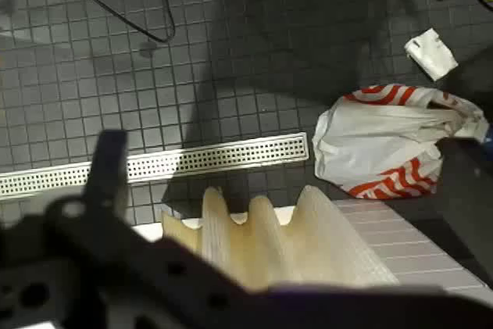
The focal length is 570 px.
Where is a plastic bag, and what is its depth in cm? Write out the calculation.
Position in the image: (380, 130)
Edges: (400, 84), (400, 197)
Apparent size = 197 - 84 = 113 px
Physical size: about 29.1 cm
Depth = focal length * physical size / apparent size = 570 * 29.1 / 113 = 146.8 cm
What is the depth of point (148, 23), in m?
1.602
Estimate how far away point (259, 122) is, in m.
1.597
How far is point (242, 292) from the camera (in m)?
0.086
